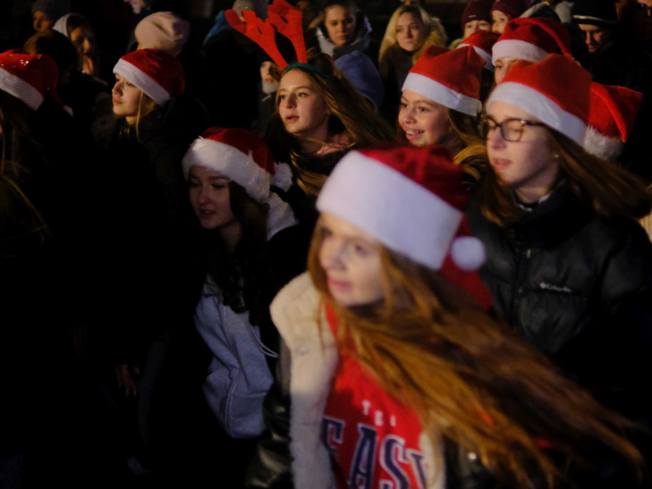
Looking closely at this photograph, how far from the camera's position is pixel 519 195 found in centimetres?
243

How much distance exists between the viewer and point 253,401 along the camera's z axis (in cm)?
329

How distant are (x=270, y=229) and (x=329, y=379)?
1625mm

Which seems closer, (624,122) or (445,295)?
(445,295)

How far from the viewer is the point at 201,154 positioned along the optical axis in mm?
3686

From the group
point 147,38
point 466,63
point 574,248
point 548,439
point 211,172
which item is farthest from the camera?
point 147,38

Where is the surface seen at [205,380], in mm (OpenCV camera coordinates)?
(-546, 618, 3485)

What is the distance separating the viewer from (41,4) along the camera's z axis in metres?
8.82

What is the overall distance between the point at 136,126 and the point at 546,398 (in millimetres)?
3746

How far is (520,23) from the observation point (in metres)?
5.15

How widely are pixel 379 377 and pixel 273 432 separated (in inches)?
17.2

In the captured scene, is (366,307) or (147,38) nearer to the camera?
(366,307)

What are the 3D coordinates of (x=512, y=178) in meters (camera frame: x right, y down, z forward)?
(0.59, -0.21, 2.39)

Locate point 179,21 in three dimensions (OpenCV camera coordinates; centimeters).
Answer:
(-129, -197, 689)

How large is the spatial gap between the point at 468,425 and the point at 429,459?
0.48 feet

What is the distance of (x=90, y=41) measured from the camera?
24.7 feet

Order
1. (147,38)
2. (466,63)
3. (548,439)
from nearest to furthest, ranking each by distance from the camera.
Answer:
(548,439) → (466,63) → (147,38)

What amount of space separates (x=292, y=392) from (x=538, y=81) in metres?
1.29

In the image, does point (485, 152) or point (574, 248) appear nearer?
point (574, 248)

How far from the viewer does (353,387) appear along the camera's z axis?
6.79 feet

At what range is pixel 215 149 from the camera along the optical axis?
143 inches

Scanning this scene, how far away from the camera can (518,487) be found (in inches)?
72.5

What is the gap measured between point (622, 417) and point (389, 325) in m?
0.67
